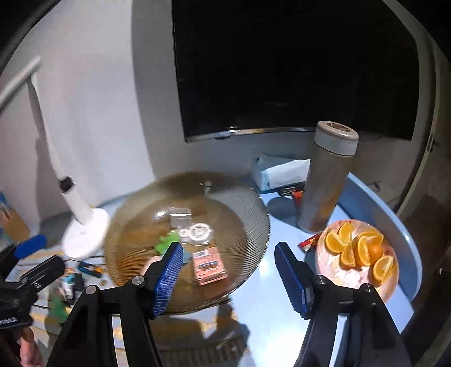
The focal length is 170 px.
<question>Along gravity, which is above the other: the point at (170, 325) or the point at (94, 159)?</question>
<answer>the point at (94, 159)</answer>
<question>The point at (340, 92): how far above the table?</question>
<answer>9.8 inches</answer>
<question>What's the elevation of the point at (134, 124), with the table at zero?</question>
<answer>7.4 inches</answer>
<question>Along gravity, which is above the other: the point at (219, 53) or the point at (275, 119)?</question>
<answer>the point at (219, 53)</answer>
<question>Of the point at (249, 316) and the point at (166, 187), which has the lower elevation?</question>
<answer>the point at (249, 316)</answer>
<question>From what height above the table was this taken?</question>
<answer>10.2 inches</answer>
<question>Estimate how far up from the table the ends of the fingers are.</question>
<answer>5.8 inches</answer>
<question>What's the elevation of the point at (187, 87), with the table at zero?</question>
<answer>9.7 inches</answer>
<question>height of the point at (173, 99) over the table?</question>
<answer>8.7 inches</answer>
